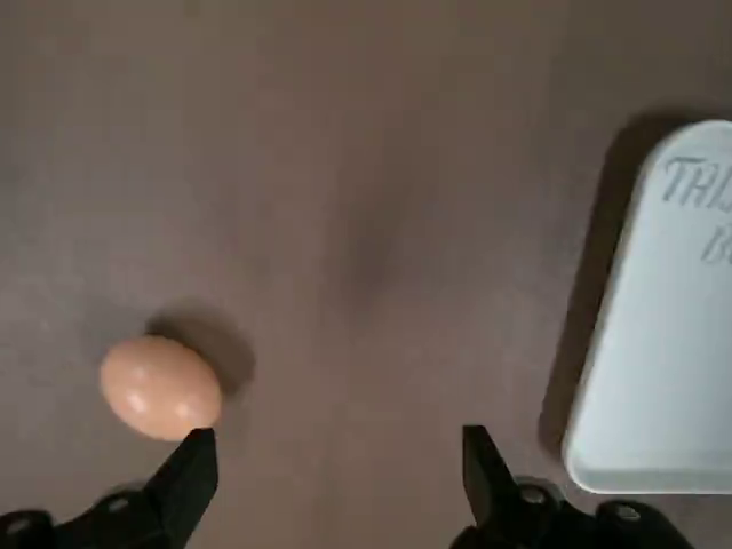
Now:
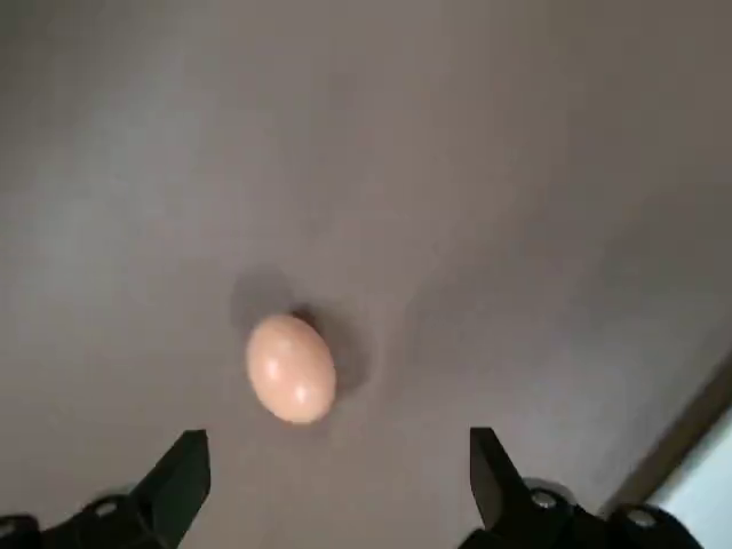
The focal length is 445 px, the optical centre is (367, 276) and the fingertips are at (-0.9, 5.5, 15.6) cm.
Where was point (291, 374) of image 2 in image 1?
[161, 396]
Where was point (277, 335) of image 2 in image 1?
[135, 359]
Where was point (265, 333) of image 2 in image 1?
[120, 359]
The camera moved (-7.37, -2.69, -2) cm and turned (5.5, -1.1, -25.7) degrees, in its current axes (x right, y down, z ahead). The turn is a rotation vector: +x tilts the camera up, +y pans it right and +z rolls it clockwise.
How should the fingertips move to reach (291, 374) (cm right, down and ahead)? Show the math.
Same point in image 1: (161, 396)
Lens distortion: small
Corrected for the turn = (161, 396) rotated by (-5.5, 1.1, 25.7) degrees = (126, 338)
Disparity in x = 126 - 291 = -165 px
Pixels from centre = 126 - 367 = -241 px
Depth = (focal length * move right - pixels from centre * move ahead) / disparity = (445 * (-7.37) - (-241) * (-2)) / (-165) = (-3279.65 - 482) / (-165) = -3761.65 / (-165) = 22.8 cm
Right of the camera = (x - centre x) * depth / focal length = (291 - 367) * 22.8 / 445 = -3.9 cm
Down from the camera = (y - centre y) * depth / focal length = (374 - 276) * 22.8 / 445 = 5.0 cm
Offset = (right, down, depth) - fingertips = (-3.9, 5.0, 22.8) - (-0.9, 5.5, 15.6) = (-3.0, -0.5, 7.2) cm
Between the fingers? no
